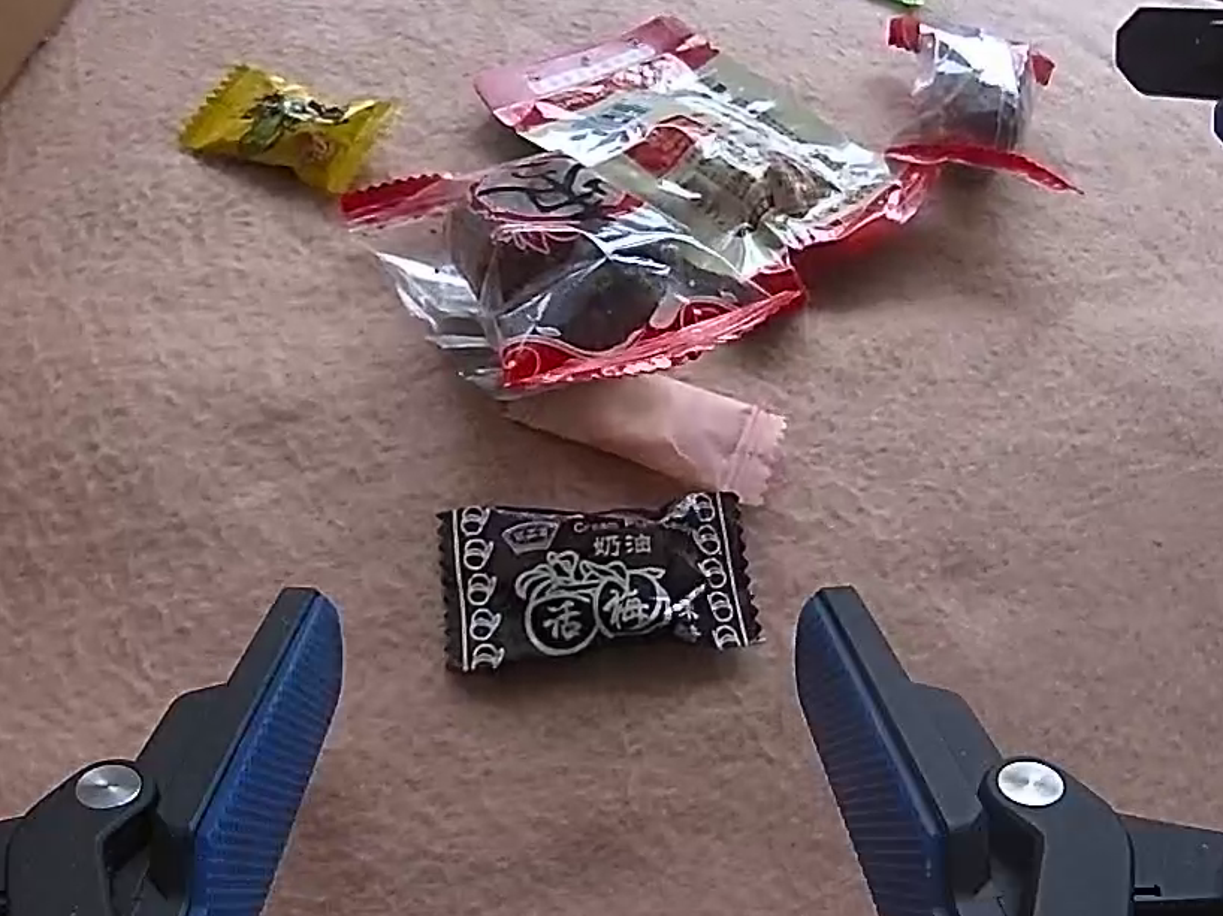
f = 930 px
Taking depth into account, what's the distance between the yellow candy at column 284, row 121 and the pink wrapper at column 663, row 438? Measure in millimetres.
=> 110 mm
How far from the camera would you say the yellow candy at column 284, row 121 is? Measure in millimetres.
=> Maybe 195 mm.
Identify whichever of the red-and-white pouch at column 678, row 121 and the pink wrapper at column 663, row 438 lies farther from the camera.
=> The red-and-white pouch sits farther back.
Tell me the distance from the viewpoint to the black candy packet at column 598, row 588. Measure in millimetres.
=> It's 138 mm away.
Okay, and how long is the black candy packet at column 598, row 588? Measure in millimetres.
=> Estimated 50 mm.
